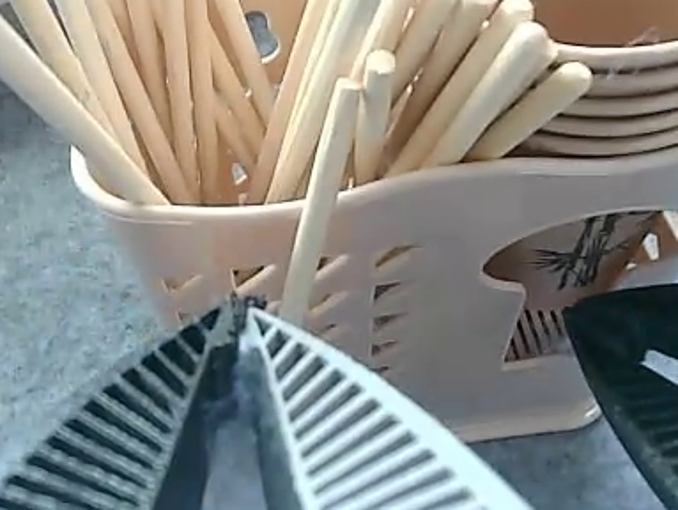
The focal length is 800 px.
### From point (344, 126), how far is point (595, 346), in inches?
Straight line: 3.1 inches.

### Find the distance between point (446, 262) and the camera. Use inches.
The camera is 6.9 inches from point (446, 262).

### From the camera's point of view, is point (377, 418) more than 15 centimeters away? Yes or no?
no

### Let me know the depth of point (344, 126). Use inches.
5.1 inches, roughly.

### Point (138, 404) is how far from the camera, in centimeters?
About 10.4 centimeters from the camera.

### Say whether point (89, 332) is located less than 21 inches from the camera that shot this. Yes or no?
yes

